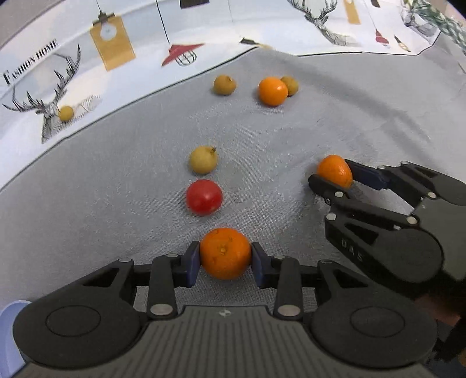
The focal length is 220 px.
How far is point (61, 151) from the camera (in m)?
0.23
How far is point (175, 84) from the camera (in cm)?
27.0
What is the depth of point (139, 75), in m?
0.29
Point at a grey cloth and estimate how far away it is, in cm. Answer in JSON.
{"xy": [116, 203], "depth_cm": 19.1}
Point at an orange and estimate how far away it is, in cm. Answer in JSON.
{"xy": [335, 170], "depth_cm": 17.3}
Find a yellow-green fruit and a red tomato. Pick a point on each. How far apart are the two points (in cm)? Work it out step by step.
Yellow-green fruit: at (203, 159), depth ≈ 19.1 cm
Red tomato: at (204, 197), depth ≈ 17.2 cm
Offset in the image plane ≈ 3.4 cm
Depth offset = 19.1 − 17.2 = 1.9 cm
Total distance = √(offset in the image plane² + depth offset²) = √(3.4² + 1.9²) = 3.9 cm
